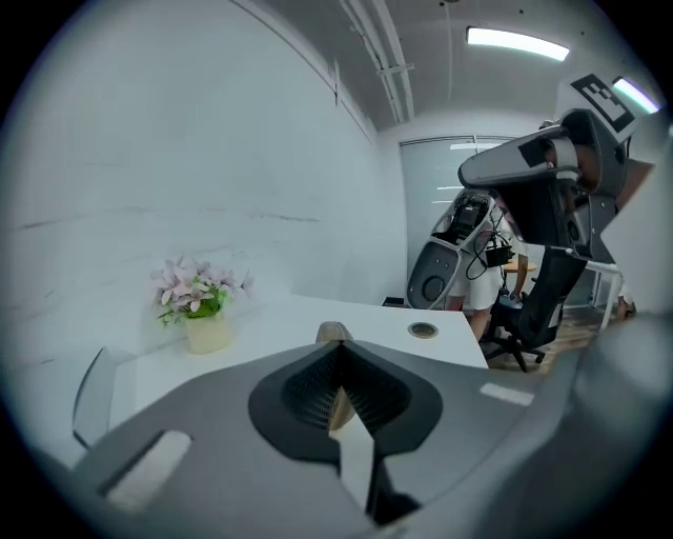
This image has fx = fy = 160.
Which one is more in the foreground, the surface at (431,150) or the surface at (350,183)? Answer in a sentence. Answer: For the surface at (431,150) versus the surface at (350,183), closer to the camera is the surface at (350,183).
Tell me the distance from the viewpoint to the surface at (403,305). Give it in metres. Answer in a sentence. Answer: By my estimate, the surface at (403,305) is 2.08 m from the camera.
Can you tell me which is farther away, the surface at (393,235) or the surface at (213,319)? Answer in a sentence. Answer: From the camera's viewpoint, the farther of the surface at (393,235) and the surface at (213,319) is the surface at (393,235).
